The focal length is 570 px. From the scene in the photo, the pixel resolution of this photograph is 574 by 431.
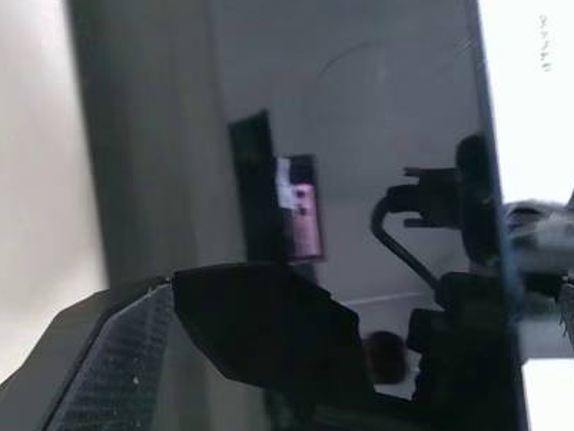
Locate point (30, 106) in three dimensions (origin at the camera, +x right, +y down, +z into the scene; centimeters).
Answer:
(-5.0, -2.1, 11.3)

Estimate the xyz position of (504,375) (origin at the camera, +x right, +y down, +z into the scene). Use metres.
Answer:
(0.040, 0.030, 0.101)

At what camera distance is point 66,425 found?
0.062 metres

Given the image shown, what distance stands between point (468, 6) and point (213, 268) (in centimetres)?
6.3

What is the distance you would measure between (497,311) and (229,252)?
5.1 cm

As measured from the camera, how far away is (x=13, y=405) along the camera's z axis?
0.201 feet

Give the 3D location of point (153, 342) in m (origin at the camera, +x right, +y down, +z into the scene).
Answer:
(-0.022, 0.021, 0.092)

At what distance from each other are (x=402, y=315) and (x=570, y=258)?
42 millimetres

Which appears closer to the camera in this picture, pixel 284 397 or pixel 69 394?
pixel 69 394

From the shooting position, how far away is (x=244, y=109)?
10.3cm

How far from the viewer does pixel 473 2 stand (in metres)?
0.096

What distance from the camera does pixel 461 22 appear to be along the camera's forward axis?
0.094 m

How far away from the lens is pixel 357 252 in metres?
0.103

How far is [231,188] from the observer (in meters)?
0.104

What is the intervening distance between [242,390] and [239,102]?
0.053 meters

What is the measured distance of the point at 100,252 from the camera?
11.8cm

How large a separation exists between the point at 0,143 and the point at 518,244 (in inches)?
4.07

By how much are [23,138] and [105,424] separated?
0.210 ft

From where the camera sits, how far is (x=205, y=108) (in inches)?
4.13
